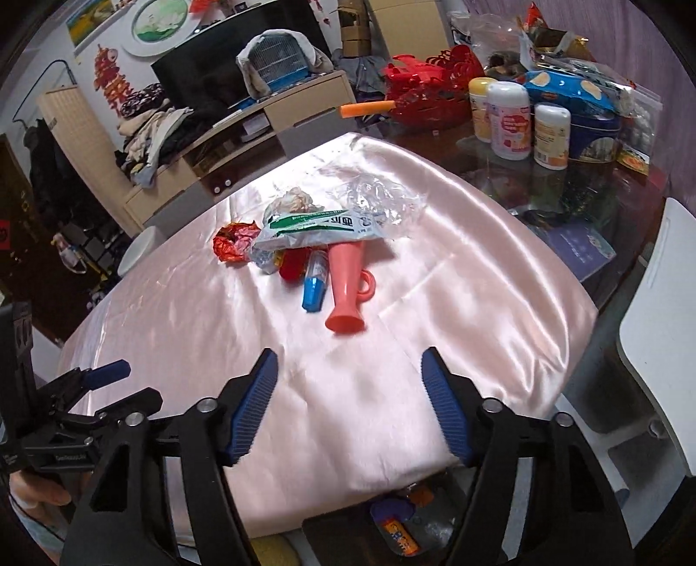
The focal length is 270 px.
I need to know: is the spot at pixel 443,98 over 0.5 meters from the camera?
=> no
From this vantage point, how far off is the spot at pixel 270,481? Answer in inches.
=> ~6 inches
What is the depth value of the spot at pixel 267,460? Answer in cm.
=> ~16 centimeters
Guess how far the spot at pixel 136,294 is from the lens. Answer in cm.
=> ~39 centimeters
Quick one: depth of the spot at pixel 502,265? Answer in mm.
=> ~185 millimeters
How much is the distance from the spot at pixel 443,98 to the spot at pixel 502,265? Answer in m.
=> ~0.30 meters
